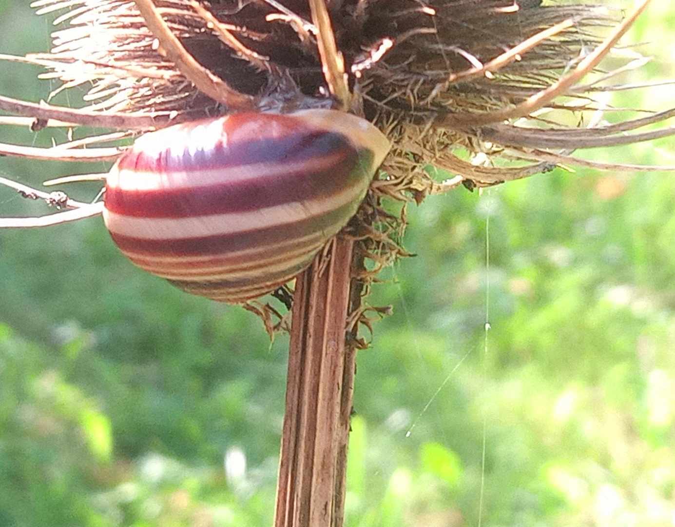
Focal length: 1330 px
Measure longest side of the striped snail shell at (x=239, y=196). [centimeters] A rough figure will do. 2
